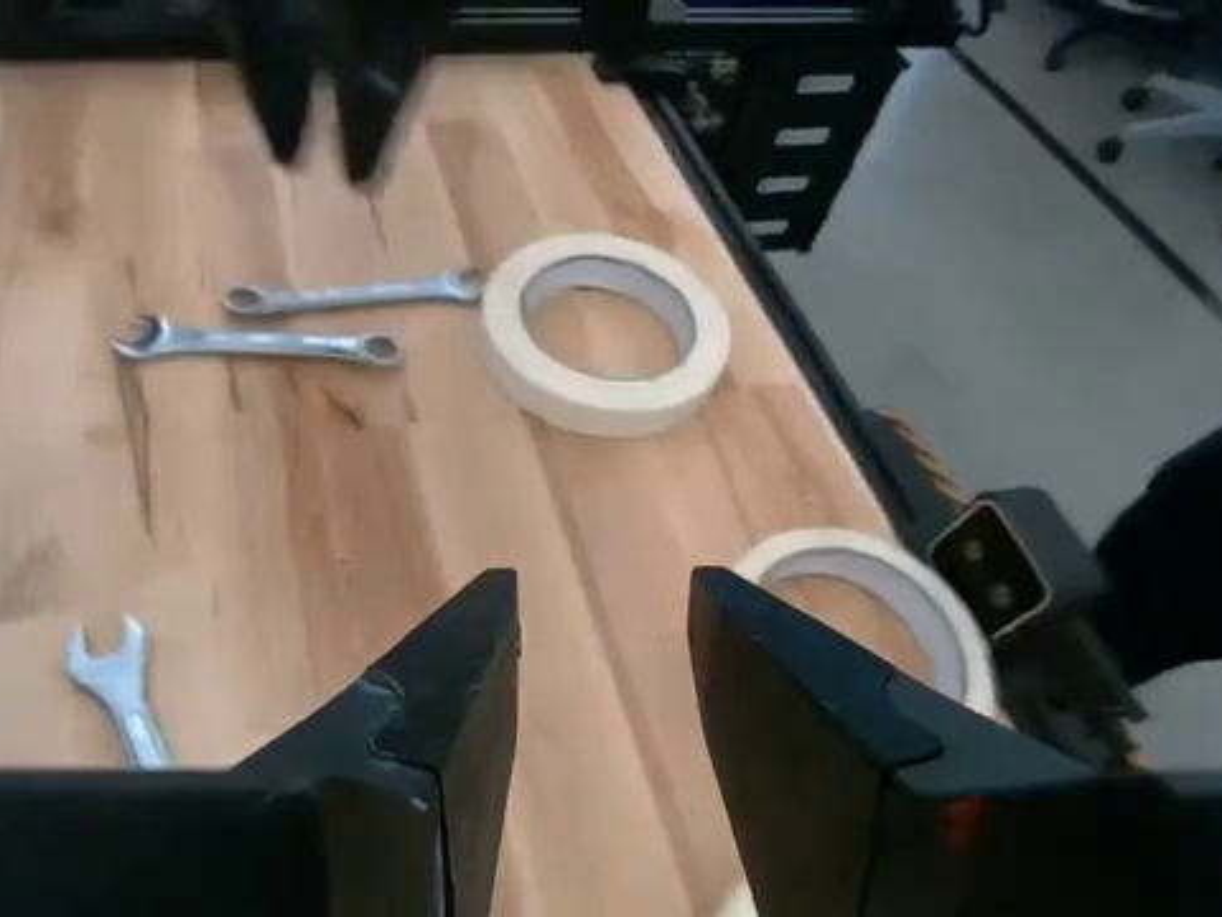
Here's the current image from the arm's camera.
Suppose the frame gets spun around a half turn. Would the tape roll @ (591, 406) then be to the right or left of the small silver wrench @ (110, 676)?
left

Would light from a torch held at the tape roll @ (591, 406) have to travel left or right across the picture to reach the small silver wrench @ (110, 676)?
left

